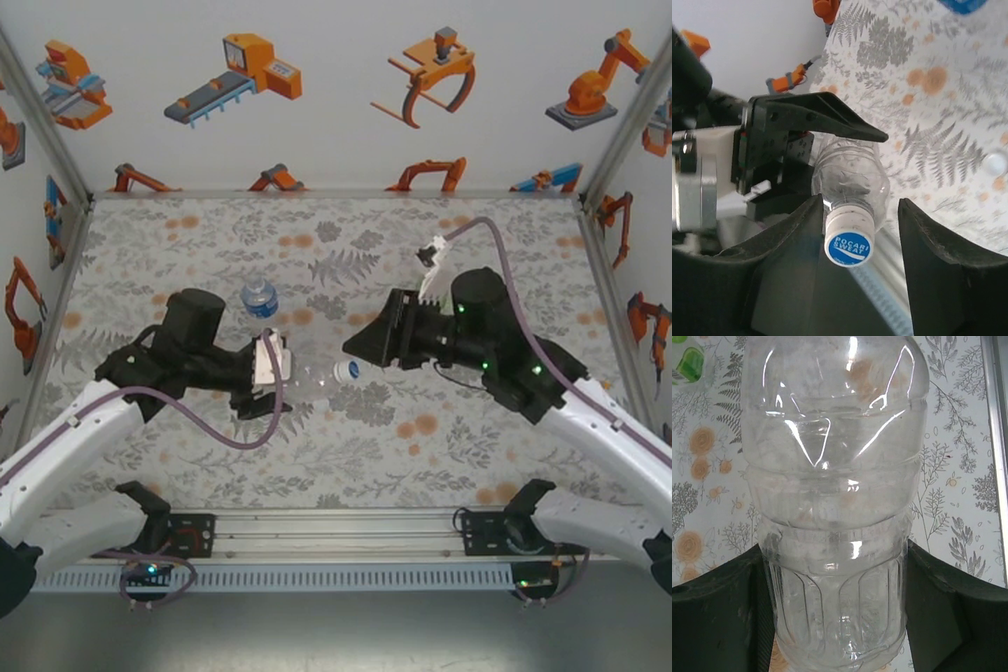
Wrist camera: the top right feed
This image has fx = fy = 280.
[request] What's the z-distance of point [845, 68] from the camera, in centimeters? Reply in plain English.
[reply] Point [845, 68] has a depth from the camera of 62.3 centimeters.
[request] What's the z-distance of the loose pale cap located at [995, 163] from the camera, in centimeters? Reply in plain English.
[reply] The loose pale cap located at [995, 163] has a depth from the camera of 34.5 centimeters.
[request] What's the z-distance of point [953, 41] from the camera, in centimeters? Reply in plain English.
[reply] Point [953, 41] has a depth from the camera of 41.2 centimeters.
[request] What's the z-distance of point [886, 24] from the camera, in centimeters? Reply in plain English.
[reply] Point [886, 24] has a depth from the camera of 53.2 centimeters.
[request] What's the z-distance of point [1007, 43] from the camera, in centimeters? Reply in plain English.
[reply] Point [1007, 43] has a depth from the camera of 34.7 centimeters.
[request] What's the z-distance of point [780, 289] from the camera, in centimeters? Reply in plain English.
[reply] Point [780, 289] has a depth from the camera of 7.4 centimeters.
